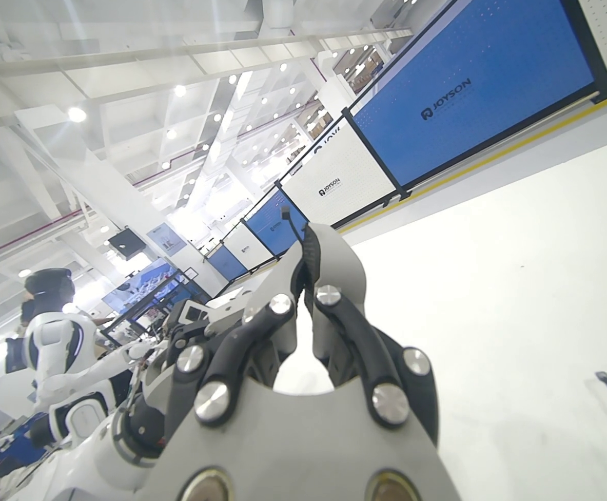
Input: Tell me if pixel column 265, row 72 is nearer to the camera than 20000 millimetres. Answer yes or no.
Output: yes
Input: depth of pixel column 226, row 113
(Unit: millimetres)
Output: 7370 millimetres
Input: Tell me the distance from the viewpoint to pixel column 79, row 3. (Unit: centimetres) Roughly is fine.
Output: 417 centimetres
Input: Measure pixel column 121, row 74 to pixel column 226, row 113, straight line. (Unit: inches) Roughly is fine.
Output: 119 inches
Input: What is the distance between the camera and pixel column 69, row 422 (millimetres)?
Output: 1194 millimetres
